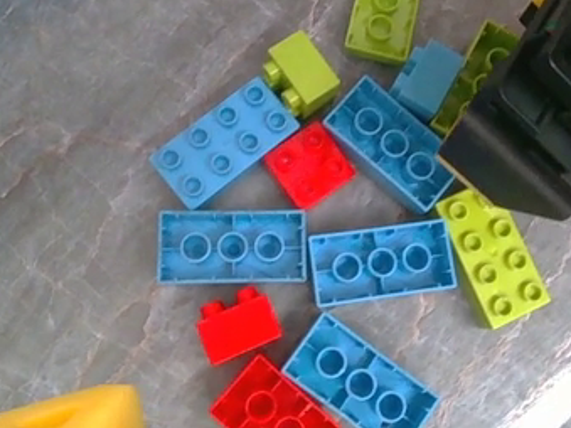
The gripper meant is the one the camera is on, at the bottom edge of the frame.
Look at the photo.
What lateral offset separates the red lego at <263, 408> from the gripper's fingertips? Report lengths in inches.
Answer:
I'd say 1.6 in to the left.
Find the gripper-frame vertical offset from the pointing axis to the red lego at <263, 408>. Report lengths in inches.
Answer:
The up/down offset of the red lego at <263, 408> from the tool axis, in the end effector's frame, is 5.6 in down.
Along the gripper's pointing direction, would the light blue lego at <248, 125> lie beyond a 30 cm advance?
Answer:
No
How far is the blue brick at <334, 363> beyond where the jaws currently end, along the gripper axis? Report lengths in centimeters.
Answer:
Around 15.6 cm to go.
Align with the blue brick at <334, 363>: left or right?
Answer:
I'd say left.
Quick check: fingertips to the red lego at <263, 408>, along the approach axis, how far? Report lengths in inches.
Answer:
The red lego at <263, 408> is 5.5 in ahead.
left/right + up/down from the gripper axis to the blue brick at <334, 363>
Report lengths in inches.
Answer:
To center the blue brick at <334, 363> on the tool axis, the gripper moves 0.4 in to the left and 5.1 in down.
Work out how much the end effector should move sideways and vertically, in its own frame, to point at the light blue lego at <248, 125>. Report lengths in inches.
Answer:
Move 2.0 in to the left and 1.7 in down.
